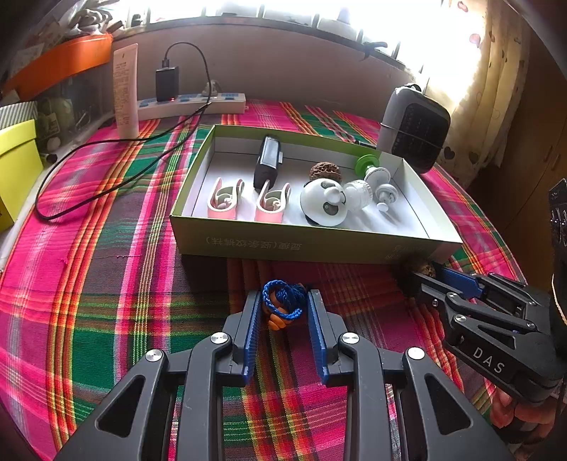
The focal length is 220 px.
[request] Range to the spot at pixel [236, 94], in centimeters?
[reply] About 34.9 centimetres from the camera.
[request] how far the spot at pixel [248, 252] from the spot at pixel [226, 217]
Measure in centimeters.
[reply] I'd say 3.1 centimetres.
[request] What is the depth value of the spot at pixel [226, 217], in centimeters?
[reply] The depth is 14.7 centimetres.
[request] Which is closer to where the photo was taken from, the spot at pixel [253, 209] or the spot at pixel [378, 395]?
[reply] The spot at pixel [378, 395] is nearer.
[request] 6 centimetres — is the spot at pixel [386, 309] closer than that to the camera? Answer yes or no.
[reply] no
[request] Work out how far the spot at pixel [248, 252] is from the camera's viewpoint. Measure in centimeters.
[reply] 13.8 centimetres.
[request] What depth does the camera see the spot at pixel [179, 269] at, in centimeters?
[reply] The depth is 13.1 centimetres.
